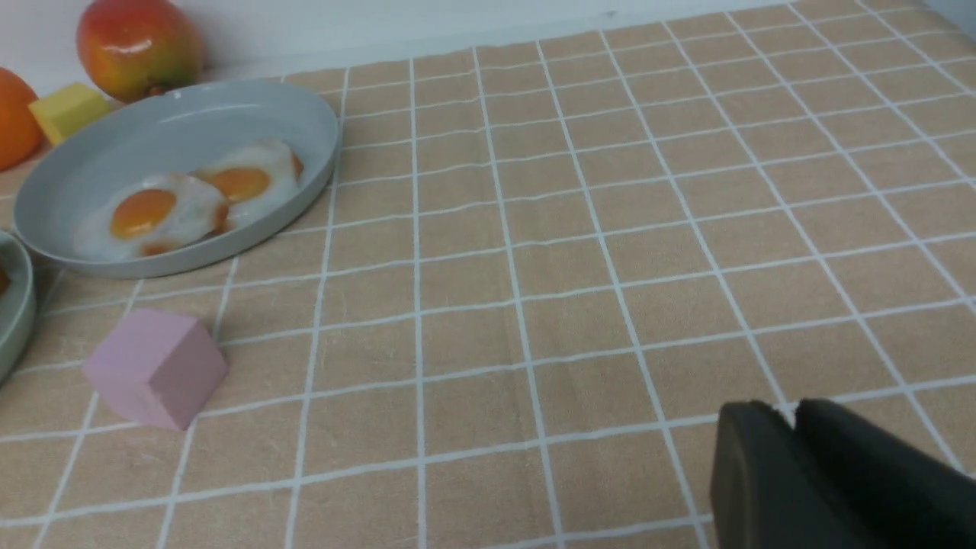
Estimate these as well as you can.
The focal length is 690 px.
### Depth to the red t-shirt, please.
not in this picture

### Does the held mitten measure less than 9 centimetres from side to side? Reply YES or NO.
not in frame

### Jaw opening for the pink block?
4.7 centimetres

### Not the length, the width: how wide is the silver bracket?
not in view

